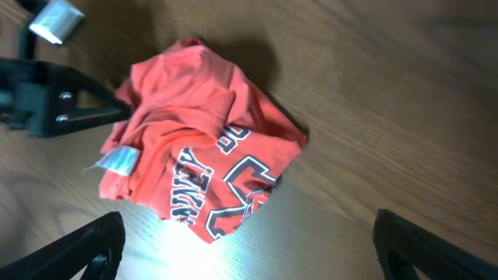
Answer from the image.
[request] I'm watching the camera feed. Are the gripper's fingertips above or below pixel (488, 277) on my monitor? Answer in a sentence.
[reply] In the picture, the gripper's fingertips are above pixel (488, 277).
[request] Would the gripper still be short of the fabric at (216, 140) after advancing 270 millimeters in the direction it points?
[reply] no
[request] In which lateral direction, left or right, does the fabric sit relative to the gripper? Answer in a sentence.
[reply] The lateral correction needed for the fabric is to the left.
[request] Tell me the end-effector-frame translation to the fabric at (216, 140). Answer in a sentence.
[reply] Measured from the fingertips in the end effector's frame, the fabric at (216, 140) lies 33 millimeters to the left, 41 millimeters down and 169 millimeters forward.
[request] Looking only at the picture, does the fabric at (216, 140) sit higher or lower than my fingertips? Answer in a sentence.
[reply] The fabric at (216, 140) is higher in the picture.
